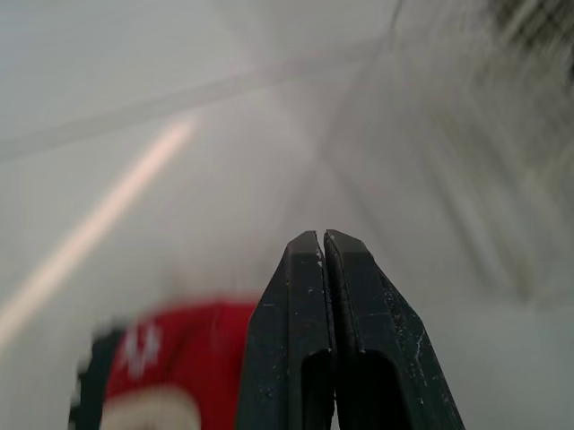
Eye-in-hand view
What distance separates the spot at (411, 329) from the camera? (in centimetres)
6.5 centimetres from the camera.
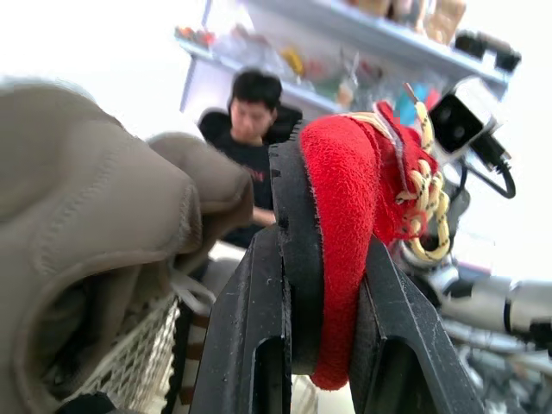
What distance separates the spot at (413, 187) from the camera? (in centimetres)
11.8 centimetres from the camera.
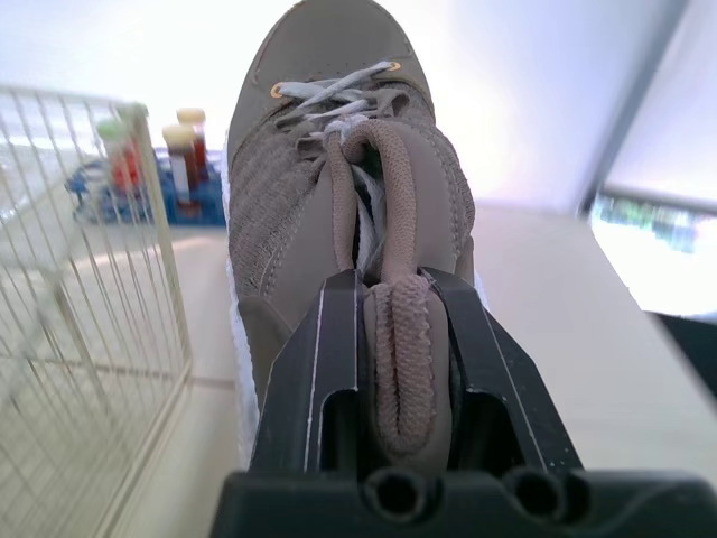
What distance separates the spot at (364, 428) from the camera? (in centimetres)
6.2 centimetres from the camera.
